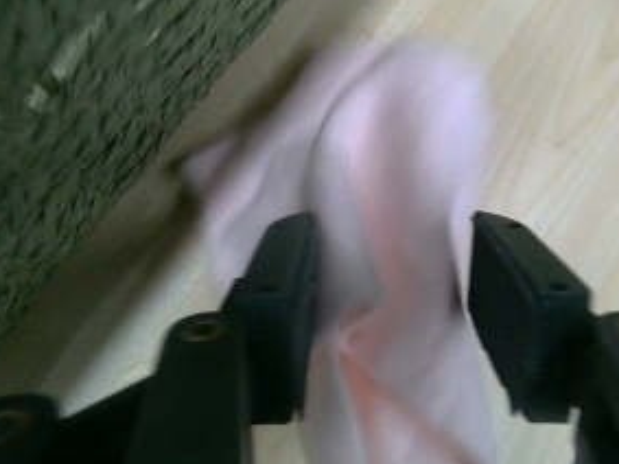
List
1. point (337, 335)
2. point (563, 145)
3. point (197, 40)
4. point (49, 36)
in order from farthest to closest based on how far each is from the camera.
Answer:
point (563, 145) → point (337, 335) → point (197, 40) → point (49, 36)

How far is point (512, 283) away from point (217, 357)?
1.94 inches

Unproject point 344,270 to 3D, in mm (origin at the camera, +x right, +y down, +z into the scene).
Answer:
(10, 10, 126)

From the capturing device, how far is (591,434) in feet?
0.212

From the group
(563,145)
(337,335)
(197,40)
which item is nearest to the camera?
(197,40)

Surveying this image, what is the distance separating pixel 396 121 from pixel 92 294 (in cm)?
10.2

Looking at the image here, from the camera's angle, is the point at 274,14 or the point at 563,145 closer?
the point at 274,14

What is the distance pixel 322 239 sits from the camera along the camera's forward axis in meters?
0.126

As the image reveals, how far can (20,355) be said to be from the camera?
0.132 metres

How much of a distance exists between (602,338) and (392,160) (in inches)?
3.53

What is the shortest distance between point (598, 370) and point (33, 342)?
0.438 feet

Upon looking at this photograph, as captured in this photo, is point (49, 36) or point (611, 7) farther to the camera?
point (611, 7)

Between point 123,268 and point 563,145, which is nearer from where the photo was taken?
point 123,268

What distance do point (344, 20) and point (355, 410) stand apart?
12.2 centimetres

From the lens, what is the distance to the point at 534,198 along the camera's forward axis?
0.168 metres

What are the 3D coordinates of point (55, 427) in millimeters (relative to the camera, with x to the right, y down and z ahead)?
(-29, 22, 57)

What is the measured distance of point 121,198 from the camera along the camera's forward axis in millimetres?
139

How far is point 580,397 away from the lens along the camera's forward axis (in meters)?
0.070

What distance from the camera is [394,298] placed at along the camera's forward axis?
5.38 inches

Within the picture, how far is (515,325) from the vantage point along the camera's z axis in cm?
7.8

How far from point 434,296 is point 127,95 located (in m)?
0.096

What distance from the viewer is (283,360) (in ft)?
0.246

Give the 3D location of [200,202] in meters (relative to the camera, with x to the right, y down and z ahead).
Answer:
(-0.032, -0.009, 0.143)
